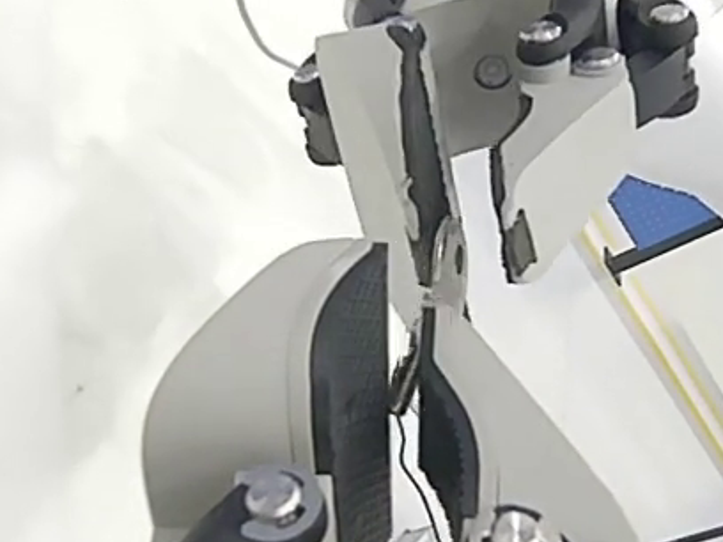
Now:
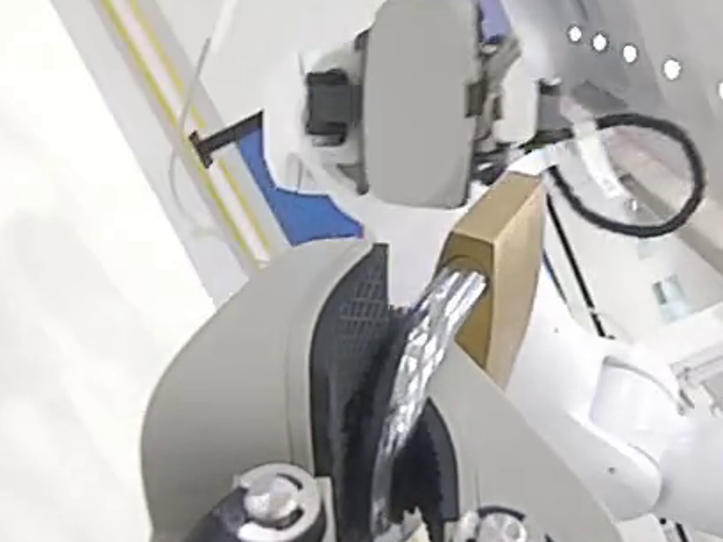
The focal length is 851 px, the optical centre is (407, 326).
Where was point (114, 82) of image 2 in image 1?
out of view
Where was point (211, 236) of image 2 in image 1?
hidden
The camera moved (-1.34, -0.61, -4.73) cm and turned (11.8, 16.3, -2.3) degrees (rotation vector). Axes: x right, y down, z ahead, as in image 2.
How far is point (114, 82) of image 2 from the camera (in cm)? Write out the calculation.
Same point in image 1: out of view, so can't triangulate
Depth ~ 286.9 cm
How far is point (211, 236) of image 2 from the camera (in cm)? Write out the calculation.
Same point in image 1: hidden, so can't triangulate
Depth ~ 332.5 cm
